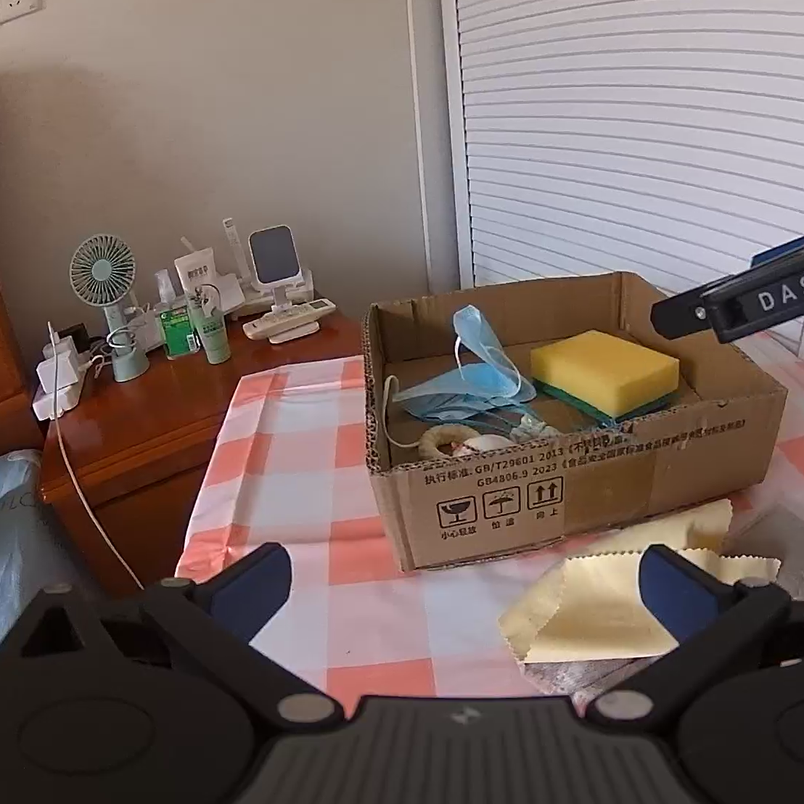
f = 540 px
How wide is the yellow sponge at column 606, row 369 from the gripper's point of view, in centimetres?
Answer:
A grasp on the yellow sponge at column 606, row 369 requires a jaw opening of about 11.1 cm.
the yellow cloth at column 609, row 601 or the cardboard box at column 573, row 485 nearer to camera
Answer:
Of the two, the yellow cloth at column 609, row 601 and the cardboard box at column 573, row 485, the one nearest the camera is the yellow cloth.
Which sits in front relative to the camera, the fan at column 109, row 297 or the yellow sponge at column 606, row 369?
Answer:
The nearer to the camera, of the fan at column 109, row 297 and the yellow sponge at column 606, row 369, is the yellow sponge.
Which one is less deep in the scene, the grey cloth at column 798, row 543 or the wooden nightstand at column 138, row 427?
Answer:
Measured from the camera, the closer of the grey cloth at column 798, row 543 and the wooden nightstand at column 138, row 427 is the grey cloth.
